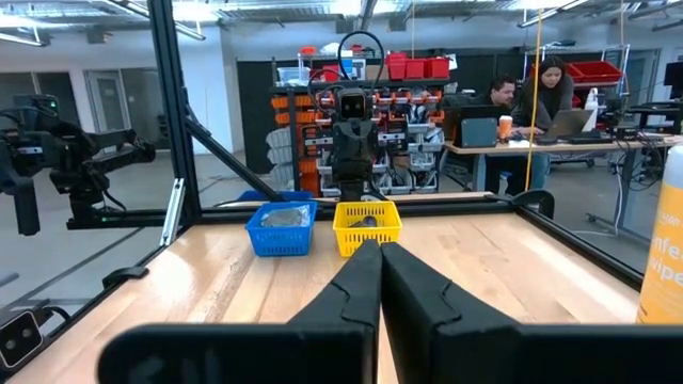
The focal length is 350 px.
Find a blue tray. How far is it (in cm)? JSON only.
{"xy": [275, 241], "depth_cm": 57.3}
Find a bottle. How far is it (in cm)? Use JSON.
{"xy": [660, 308], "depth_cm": 26.2}
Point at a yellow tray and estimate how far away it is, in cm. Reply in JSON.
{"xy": [352, 212], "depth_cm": 69.4}
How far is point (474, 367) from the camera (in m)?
0.05
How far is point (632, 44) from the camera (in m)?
4.03
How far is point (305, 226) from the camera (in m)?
0.56
